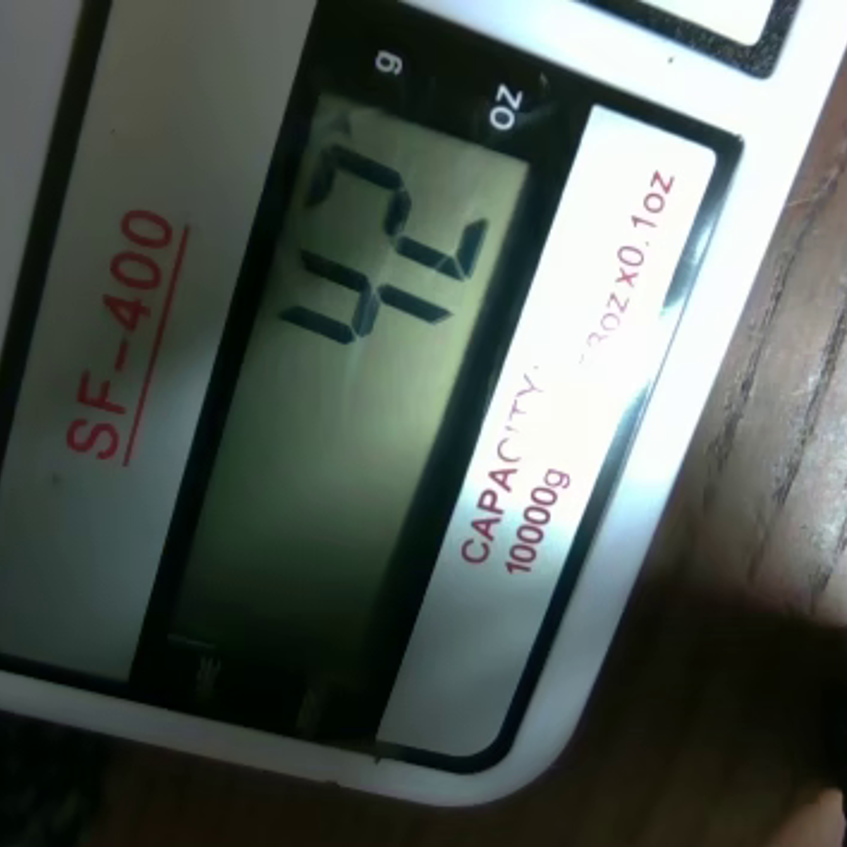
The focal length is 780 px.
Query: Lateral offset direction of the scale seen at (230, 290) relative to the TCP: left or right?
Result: left
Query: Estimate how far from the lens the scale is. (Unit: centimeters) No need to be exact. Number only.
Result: 7
